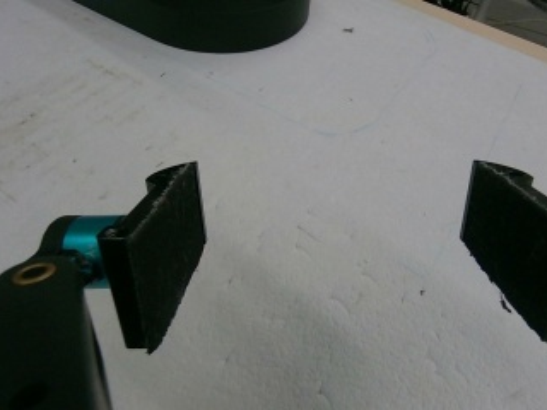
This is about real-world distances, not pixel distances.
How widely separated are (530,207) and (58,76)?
27.3 centimetres

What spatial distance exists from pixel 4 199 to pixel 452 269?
21.8 centimetres

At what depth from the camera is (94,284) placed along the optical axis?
0.080 m

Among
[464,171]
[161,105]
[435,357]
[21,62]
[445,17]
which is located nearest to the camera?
[435,357]

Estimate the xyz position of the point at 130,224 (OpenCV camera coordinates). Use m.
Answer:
(-0.029, 0.004, 0.078)

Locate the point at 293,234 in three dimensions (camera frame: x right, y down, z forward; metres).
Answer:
(0.010, 0.014, 0.180)

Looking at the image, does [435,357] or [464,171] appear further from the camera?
[464,171]

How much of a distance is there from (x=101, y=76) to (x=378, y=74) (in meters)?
0.190

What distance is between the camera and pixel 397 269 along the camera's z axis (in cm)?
17.0

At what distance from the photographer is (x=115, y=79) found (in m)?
0.250

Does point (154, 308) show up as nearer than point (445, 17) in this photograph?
Yes

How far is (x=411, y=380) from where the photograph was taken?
14.1 cm

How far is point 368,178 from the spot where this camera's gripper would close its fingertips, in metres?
0.101

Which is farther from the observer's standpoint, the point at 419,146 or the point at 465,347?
the point at 419,146

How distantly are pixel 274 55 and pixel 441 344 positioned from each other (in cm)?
22.1

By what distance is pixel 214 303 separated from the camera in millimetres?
159

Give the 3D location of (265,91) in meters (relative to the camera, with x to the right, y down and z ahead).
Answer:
(-0.005, -0.076, 0.249)

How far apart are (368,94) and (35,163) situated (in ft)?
0.665

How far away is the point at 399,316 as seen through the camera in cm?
15.6

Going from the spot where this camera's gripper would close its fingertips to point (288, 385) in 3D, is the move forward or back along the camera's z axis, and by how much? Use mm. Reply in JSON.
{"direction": "forward", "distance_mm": 28}

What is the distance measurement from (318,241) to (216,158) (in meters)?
0.076

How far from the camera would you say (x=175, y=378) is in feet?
0.462

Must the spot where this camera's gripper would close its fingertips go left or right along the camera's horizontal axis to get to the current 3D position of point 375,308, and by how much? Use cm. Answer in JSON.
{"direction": "right", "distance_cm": 2.6}

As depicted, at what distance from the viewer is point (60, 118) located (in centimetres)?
22.5

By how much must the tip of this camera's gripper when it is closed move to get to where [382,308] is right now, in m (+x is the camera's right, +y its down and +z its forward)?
(0.029, 0.039, 0.047)

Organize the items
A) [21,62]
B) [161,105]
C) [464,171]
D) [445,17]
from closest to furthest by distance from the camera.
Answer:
[464,171] → [161,105] → [21,62] → [445,17]

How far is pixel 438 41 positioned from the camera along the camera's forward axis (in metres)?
0.298
